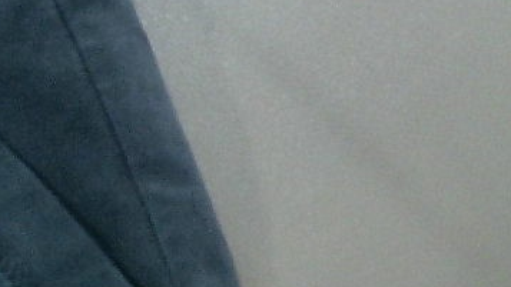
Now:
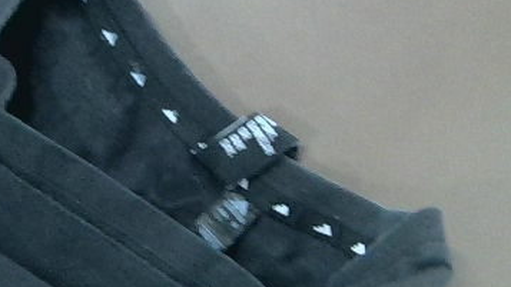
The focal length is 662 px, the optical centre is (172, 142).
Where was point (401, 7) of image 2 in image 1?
out of view
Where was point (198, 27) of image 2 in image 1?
out of view
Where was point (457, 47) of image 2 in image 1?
out of view
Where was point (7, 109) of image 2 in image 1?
out of view
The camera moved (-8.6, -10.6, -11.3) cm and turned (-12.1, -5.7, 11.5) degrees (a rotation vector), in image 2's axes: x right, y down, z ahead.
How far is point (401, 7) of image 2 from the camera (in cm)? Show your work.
Match in image 1: out of view, so can't triangulate
Depth by eye: about 26.0 cm
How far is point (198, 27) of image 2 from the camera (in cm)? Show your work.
Match in image 1: out of view, so can't triangulate
Depth by eye: about 27.0 cm
